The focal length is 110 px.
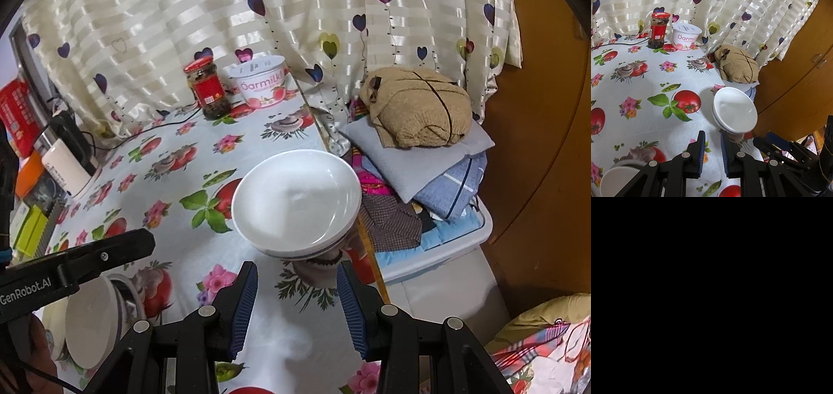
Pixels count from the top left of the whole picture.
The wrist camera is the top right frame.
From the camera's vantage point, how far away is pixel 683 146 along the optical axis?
0.632ft

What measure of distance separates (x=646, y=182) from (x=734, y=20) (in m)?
0.626

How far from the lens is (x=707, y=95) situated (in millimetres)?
291

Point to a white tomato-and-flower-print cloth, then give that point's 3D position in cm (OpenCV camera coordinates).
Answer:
(633, 94), at (-18.6, -1.4, 20.7)

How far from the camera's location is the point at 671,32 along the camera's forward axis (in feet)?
1.405

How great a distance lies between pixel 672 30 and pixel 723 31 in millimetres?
262

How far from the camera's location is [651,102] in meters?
0.216

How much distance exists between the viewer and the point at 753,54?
0.763 m

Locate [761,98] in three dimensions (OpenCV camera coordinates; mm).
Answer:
(463, -7, 923)

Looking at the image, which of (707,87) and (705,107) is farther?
(707,87)

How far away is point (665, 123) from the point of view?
204 millimetres

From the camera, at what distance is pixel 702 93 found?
28.8cm

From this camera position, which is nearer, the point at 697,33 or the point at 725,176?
the point at 725,176

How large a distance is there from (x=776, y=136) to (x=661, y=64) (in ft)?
1.156

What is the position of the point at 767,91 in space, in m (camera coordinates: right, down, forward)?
(0.487, -0.071, 0.862)

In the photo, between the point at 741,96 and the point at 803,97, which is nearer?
the point at 741,96

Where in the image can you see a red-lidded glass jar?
[658,30]

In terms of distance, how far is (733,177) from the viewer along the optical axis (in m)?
0.062

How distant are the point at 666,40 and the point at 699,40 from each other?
164 mm
